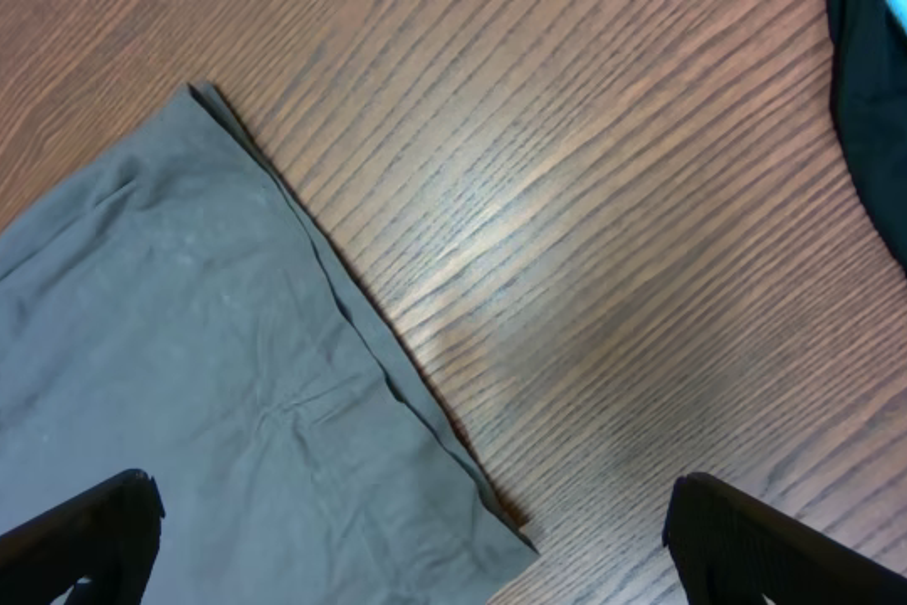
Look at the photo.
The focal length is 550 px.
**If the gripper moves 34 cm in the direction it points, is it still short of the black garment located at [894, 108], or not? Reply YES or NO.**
NO

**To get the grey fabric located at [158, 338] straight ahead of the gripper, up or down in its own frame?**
To aim directly at the grey fabric located at [158, 338], the end effector must shift, in its own frame, down.

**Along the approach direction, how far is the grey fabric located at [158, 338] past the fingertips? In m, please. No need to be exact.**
Approx. 0.19 m.

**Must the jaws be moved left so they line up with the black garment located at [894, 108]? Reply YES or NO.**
NO

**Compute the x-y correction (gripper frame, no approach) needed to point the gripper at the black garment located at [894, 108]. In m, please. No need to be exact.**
You'd move 0.19 m to the right and 0.05 m up.

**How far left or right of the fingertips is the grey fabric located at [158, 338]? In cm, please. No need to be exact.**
Should be 14 cm to the left.

